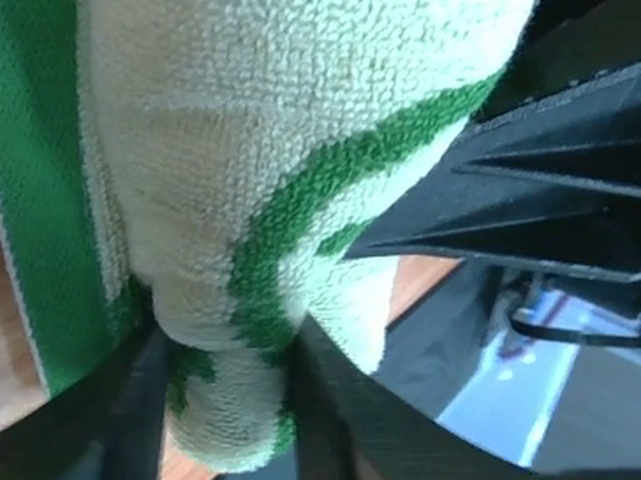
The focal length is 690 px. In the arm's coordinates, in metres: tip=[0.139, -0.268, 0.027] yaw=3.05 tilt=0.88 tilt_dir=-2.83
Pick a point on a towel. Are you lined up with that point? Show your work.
Towel: at (250, 16)
Where the gripper would land if lowered straight down: (155, 291)
Gap right in the image ≈ -0.020 m (measured in the arm's xy plane; from this camera angle, the point appears right of the landing spot)
Gap up in the image ≈ 0.074 m
Image right, in the arm's axes = (cos(yaw), sin(yaw)) = (cos(3.05), sin(3.05)) = (-0.996, 0.091)
Image up, in the arm's axes = (-sin(yaw), cos(yaw)) = (-0.091, -0.996)
Move = gap right · image right + gap up · image up = -0.020 · (-0.996, 0.091) + 0.074 · (-0.091, -0.996) = (0.013, -0.076) m
Goal = tip + move = (0.139, -0.268) + (0.013, -0.076) = (0.152, -0.344) m
Distance to move = √(0.013² + (-0.076)²) = 0.077 m
Lined up (within 0.02 m)? 0.077 ≥ 0.02, so no
